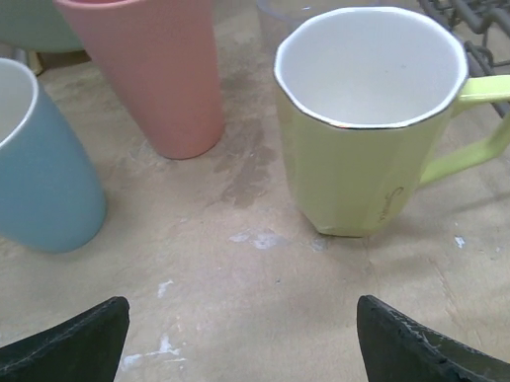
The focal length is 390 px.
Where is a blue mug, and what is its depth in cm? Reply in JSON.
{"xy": [19, 177], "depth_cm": 19.3}
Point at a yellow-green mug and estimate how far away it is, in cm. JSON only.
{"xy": [373, 79], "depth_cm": 21.1}
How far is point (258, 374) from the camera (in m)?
0.22
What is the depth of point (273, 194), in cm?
27.6
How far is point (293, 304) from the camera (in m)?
0.23
